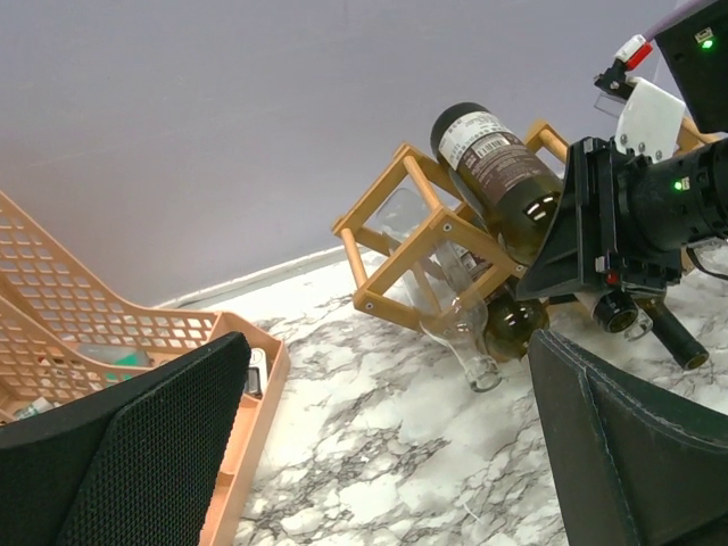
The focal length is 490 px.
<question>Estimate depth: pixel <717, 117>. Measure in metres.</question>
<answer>0.234</answer>
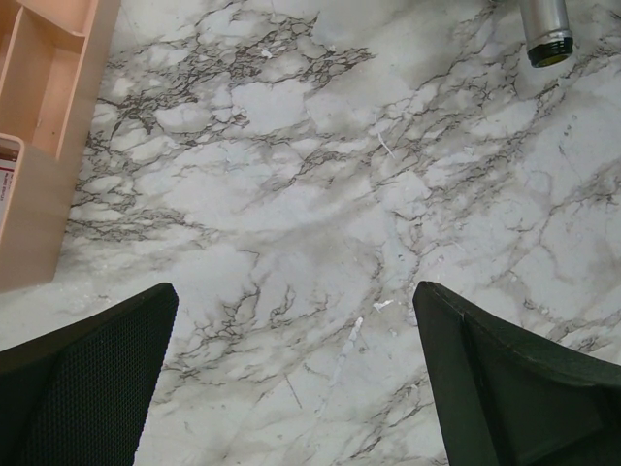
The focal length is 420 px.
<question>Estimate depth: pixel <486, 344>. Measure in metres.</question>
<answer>0.092</answer>
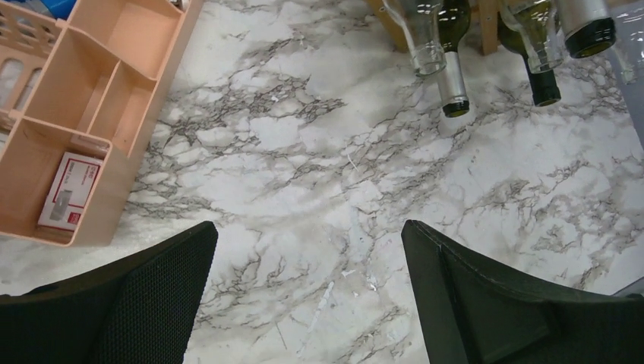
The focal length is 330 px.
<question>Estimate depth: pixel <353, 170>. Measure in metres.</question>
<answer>0.408</answer>
